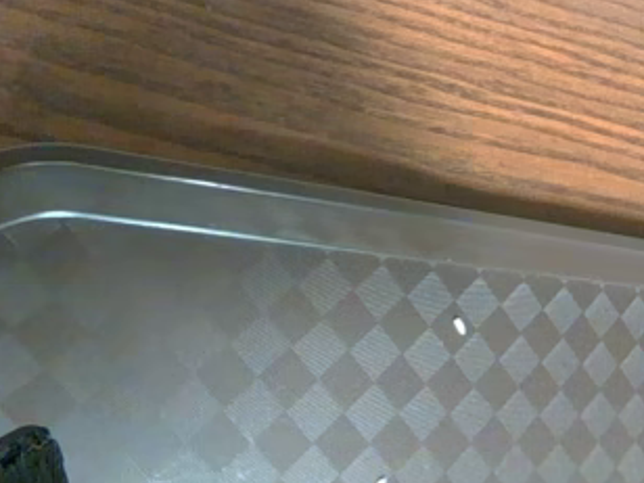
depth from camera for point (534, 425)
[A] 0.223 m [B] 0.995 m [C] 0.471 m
A
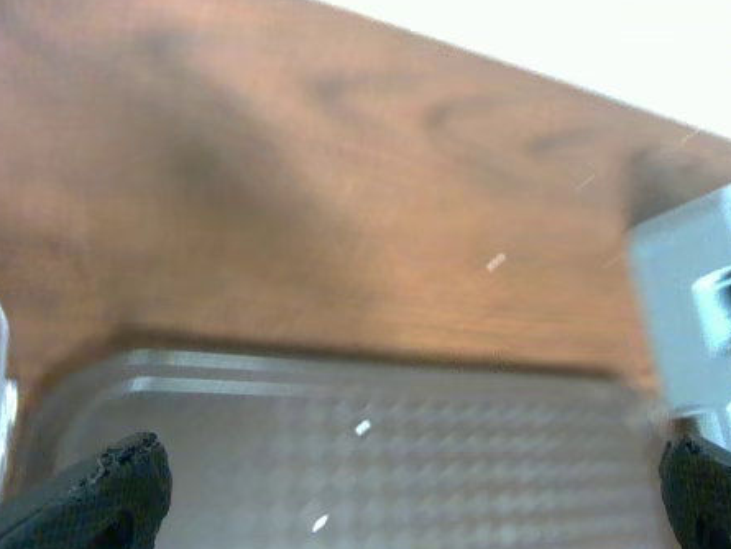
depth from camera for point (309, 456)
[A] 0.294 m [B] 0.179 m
A
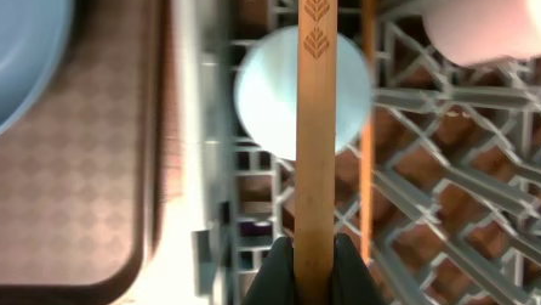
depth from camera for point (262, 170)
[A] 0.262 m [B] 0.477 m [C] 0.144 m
A
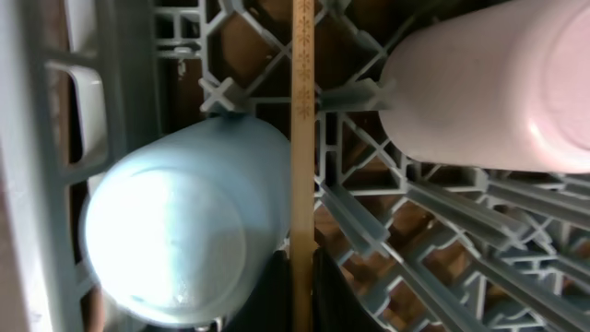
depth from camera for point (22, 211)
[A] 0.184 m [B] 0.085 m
B
